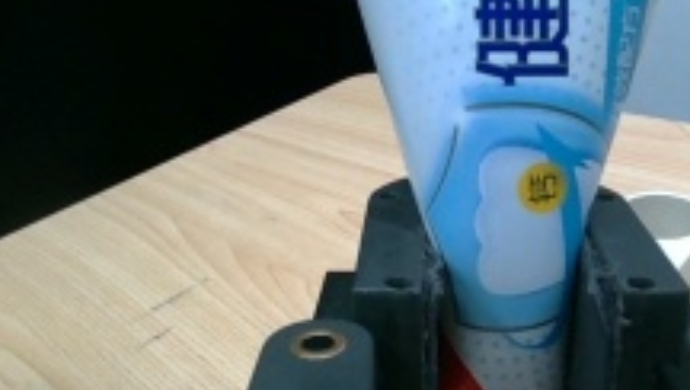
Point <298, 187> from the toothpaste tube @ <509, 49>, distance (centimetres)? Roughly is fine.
35
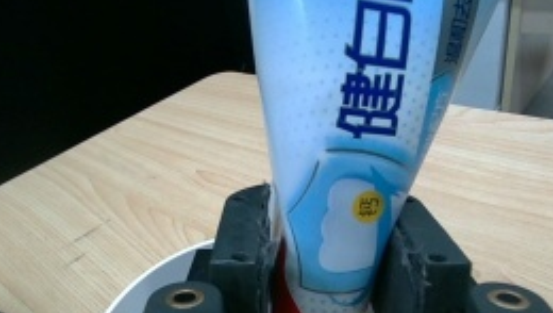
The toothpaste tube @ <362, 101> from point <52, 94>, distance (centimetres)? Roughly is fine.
126
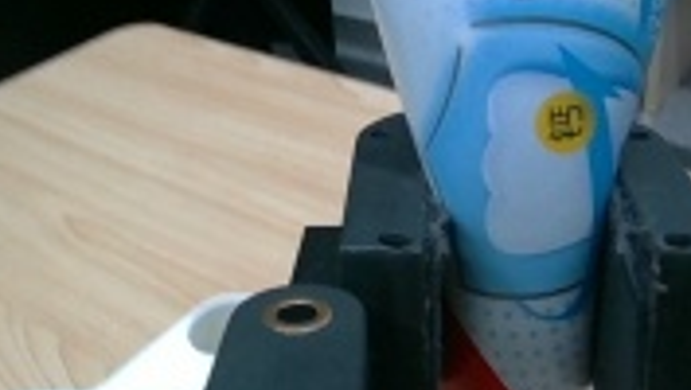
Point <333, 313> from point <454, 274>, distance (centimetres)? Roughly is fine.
2
